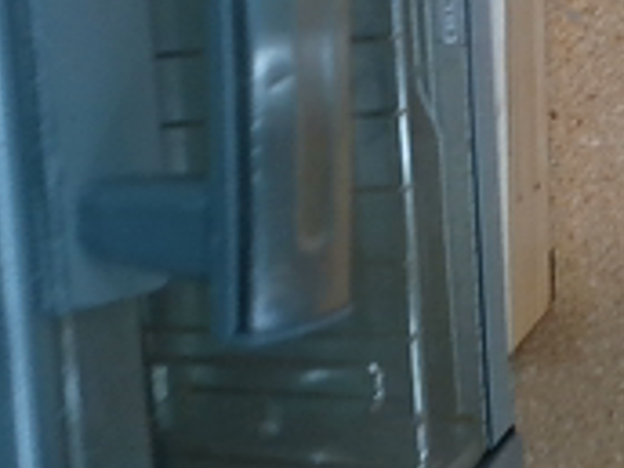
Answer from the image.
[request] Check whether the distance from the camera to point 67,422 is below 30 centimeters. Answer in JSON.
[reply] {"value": true}
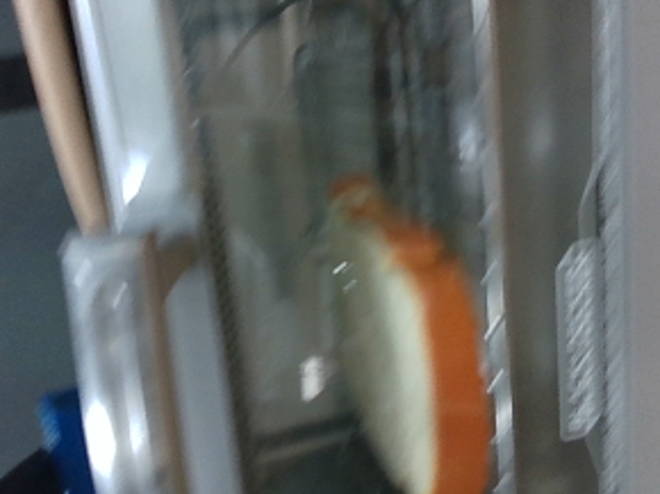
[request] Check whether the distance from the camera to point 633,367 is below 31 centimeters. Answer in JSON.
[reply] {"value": true}
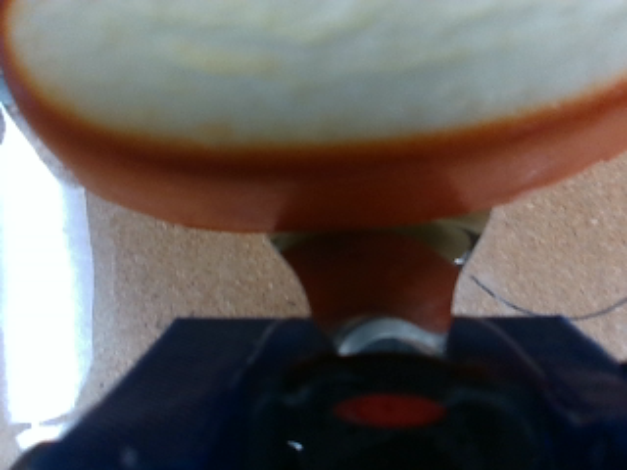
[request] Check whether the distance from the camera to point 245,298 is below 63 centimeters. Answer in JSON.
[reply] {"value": true}
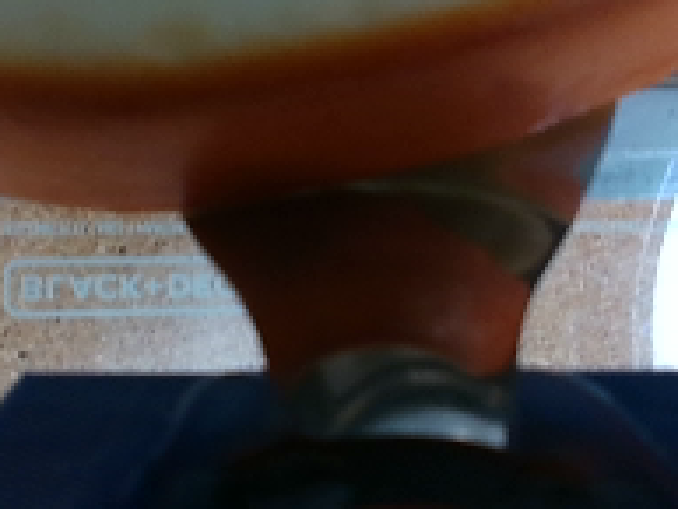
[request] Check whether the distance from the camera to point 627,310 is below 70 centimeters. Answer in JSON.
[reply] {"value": true}
